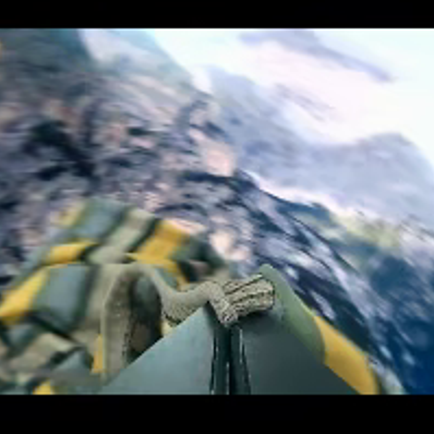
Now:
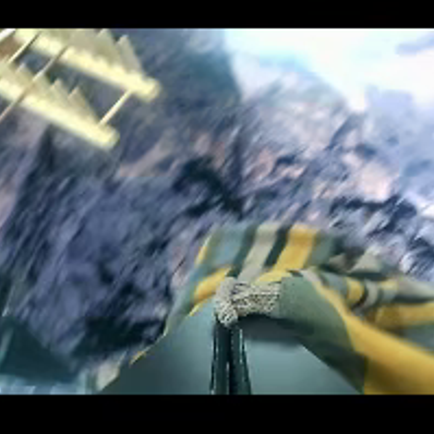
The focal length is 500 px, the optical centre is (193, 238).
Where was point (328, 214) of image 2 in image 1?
[176, 185]
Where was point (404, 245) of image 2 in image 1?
[237, 215]
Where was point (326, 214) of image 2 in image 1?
[174, 185]
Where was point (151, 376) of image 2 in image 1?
on the gripper
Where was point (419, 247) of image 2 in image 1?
[249, 218]
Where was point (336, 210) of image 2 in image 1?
[184, 182]
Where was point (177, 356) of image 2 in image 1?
on the gripper
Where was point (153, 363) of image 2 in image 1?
on the gripper
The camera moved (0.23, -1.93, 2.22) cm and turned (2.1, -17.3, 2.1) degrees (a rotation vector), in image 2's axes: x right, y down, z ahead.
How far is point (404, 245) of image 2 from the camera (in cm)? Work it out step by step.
Same point in image 1: (237, 215)
Lens distortion: small
Corrected for the turn = (237, 215) rotated by (-2.1, 17.3, -2.1) degrees = (398, 228)
Disparity in y = 228 - 245 = -17 px
Pixels from centre = 228 - 238 = -10 px
Depth = (focal length · move down - pixels from centre · move ahead) / disparity = (500 · (-1.93) - (-10) · 2.22) / (-17) = (-965 - (-22.2)) / (-17) = -942.8 / (-17) = 55.5 cm
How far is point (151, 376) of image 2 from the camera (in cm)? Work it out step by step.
Same point in image 1: it moves with the camera, so can't triangulate
Depth ≈ 10.7 cm
